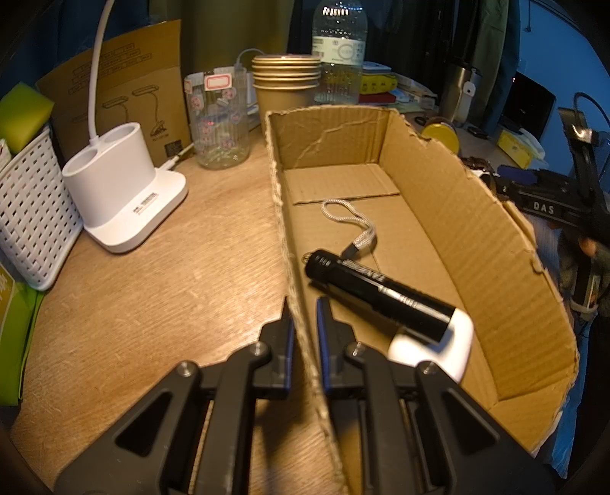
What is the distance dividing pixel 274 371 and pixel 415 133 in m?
0.20

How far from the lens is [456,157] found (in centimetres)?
13.1

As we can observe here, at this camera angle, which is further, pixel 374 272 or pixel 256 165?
pixel 256 165

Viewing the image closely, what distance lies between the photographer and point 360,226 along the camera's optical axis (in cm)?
17.9

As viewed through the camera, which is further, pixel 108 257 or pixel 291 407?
pixel 108 257

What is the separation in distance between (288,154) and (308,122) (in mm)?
38

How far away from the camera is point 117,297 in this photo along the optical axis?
0.13m

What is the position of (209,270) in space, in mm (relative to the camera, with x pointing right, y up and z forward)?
(-63, -17, 150)

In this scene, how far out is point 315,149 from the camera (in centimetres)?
21.6

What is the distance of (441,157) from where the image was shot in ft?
0.47

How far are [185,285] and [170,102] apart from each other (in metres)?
0.20

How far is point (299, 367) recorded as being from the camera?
0.381 ft

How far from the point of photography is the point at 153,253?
0.509 ft

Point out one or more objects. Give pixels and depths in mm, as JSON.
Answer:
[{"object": "single cardboard box", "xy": [496, 248], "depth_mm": 106}]

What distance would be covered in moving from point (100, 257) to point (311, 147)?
0.724ft

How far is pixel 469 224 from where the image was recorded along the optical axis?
0.419 feet

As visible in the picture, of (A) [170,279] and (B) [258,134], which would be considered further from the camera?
(B) [258,134]

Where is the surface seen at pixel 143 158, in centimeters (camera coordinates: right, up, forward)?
(-15.2, 8.4, 17.4)
